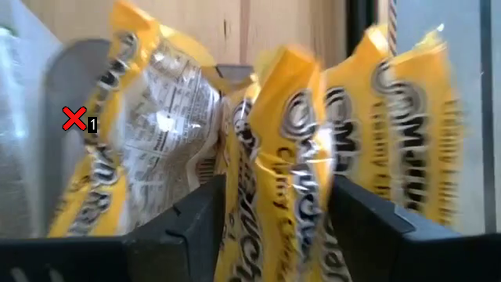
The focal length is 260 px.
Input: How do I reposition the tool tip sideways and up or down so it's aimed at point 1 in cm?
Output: Left 14.0 centimetres / up 0.8 centimetres
